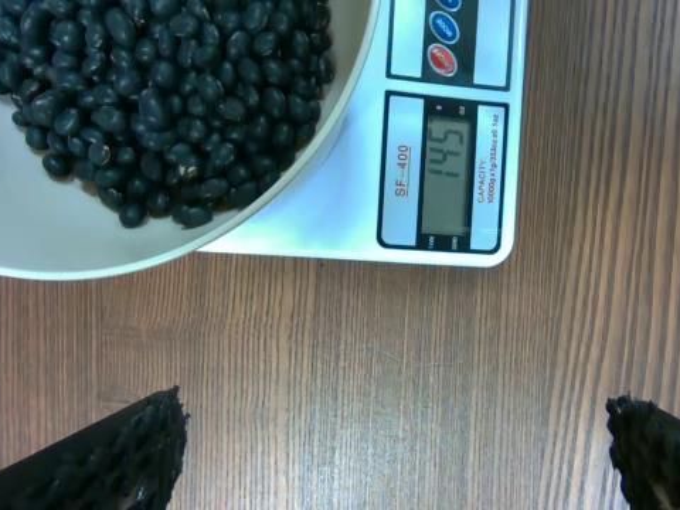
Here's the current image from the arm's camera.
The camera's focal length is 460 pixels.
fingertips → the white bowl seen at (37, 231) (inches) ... 5.3
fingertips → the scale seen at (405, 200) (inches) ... 4.7
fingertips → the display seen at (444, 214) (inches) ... 4.7
